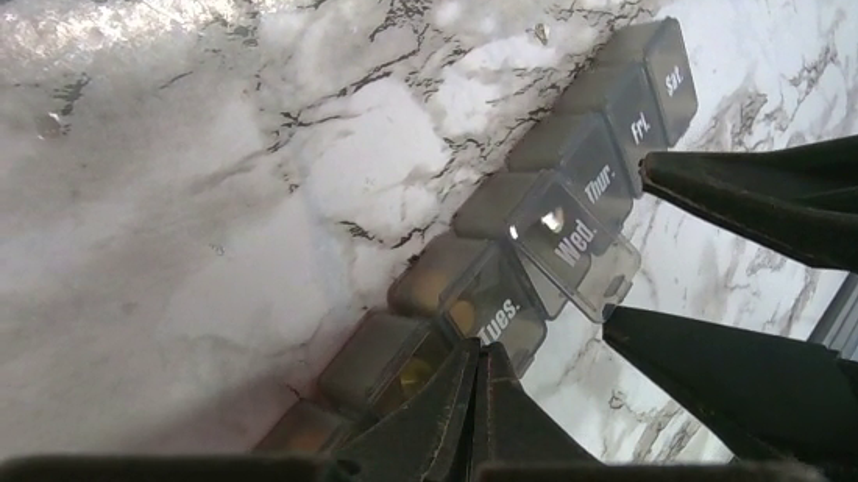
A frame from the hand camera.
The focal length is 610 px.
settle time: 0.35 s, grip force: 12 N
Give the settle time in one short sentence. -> The settle time is 0.35 s.
Under 4 cm from my fingertips to the dark grey pill strip at pixel (581, 172)? Answer in JSON. -> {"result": false}
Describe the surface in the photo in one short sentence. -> It is a white surface with a grey marble-like pattern.
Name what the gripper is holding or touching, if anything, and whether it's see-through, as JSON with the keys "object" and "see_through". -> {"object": "lid of the Wednesday compartment", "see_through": true}
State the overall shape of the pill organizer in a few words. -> A long, straight row of boxy compartments
